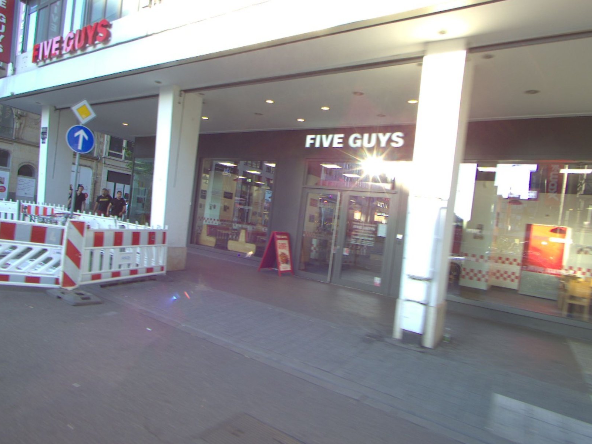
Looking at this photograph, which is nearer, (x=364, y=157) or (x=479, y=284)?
(x=364, y=157)

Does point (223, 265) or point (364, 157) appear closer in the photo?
point (364, 157)

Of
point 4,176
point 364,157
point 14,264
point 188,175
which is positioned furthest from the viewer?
point 4,176

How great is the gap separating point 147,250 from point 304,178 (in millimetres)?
4680

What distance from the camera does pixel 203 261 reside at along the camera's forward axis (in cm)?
1082

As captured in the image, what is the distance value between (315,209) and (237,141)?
13.4ft

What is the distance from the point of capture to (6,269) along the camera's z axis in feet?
20.9

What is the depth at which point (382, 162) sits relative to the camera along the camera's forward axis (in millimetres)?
9305

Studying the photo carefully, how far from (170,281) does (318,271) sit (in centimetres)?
547

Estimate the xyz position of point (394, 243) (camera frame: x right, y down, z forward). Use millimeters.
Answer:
(2393, 503, 9012)

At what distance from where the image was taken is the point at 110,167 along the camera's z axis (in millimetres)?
37190

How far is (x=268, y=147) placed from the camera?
11.2 m

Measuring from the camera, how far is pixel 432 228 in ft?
16.5

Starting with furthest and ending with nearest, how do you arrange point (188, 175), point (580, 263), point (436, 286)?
point (580, 263), point (188, 175), point (436, 286)

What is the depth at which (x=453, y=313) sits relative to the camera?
7917 millimetres

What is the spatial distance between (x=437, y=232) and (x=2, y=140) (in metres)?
36.2

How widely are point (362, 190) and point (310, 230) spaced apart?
15.9ft

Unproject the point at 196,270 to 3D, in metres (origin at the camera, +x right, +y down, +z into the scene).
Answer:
(-2.52, 1.17, 9.12)

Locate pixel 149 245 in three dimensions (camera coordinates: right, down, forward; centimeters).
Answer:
(-292, 45, 712)

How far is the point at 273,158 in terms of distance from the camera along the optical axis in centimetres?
1117

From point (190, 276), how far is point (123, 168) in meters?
34.8

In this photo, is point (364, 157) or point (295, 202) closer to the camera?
point (364, 157)

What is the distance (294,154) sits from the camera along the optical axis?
10.7 meters
